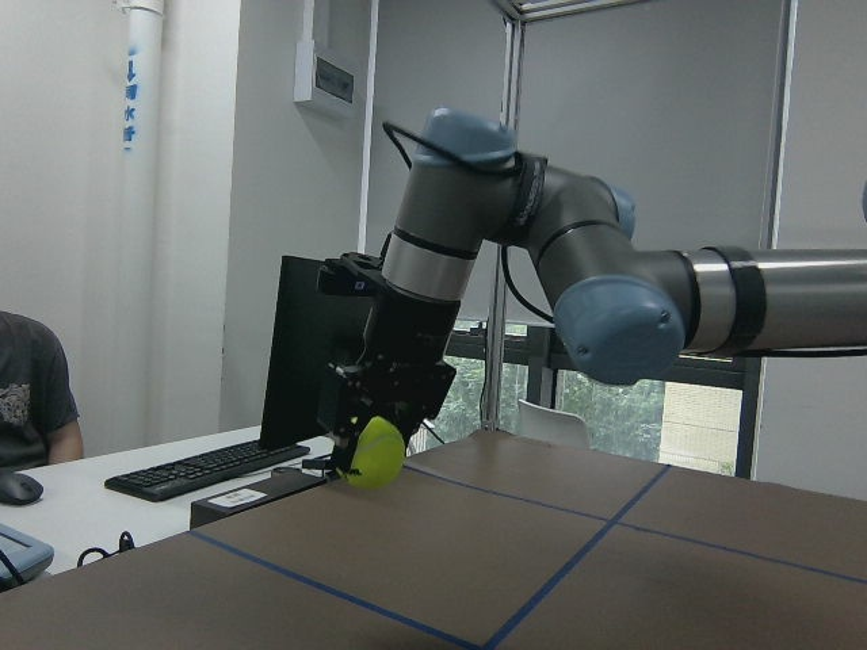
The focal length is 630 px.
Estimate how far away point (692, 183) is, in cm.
234.0
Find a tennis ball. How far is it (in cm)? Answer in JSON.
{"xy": [377, 461], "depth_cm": 53.7}
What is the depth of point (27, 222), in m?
2.353
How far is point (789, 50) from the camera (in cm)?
215.2
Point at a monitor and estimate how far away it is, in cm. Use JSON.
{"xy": [317, 325], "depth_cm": 110.1}
